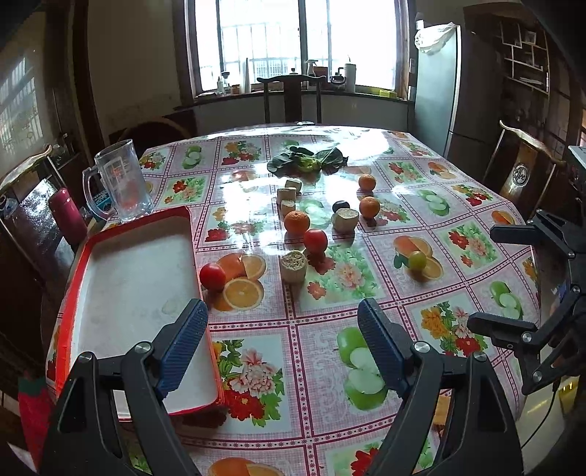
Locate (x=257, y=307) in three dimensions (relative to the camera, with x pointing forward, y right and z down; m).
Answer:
(0.236, -0.027, 0.073)

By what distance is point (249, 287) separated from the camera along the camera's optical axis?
0.846 feet

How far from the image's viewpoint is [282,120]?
144.8cm

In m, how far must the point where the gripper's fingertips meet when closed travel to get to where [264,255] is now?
0.168

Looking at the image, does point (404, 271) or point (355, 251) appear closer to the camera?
point (404, 271)

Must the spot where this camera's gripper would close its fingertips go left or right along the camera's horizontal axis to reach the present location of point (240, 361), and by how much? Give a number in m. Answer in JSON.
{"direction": "left", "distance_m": 0.039}

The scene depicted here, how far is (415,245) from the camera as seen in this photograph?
0.975ft

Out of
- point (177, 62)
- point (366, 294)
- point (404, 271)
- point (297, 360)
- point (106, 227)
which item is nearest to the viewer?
point (297, 360)

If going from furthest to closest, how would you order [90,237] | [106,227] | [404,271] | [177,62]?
[177,62] > [106,227] > [90,237] > [404,271]

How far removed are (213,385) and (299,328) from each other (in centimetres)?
10.3

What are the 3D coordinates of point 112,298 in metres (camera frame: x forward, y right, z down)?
(0.237, -0.231, 0.079)

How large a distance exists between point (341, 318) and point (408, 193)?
316mm

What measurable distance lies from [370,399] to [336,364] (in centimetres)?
4.8

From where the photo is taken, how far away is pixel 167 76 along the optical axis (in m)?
1.188

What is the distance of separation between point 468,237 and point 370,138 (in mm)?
406

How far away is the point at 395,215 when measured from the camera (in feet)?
1.162

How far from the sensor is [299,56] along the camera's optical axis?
1.308 metres

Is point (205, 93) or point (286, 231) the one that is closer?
point (286, 231)

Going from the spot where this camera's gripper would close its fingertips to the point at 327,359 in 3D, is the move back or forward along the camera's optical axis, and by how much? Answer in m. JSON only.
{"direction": "forward", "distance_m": 0.058}

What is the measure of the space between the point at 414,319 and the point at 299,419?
161 mm

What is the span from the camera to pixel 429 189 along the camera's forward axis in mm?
396

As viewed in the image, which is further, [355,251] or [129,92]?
[129,92]

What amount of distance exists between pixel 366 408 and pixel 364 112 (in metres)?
1.852

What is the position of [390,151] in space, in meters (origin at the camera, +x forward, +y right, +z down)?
(0.518, 0.291, -0.237)

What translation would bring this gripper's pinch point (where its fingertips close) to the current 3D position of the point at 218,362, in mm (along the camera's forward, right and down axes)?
(59, -61, 83)

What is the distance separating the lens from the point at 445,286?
23.6cm

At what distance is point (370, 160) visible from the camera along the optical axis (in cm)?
49.2
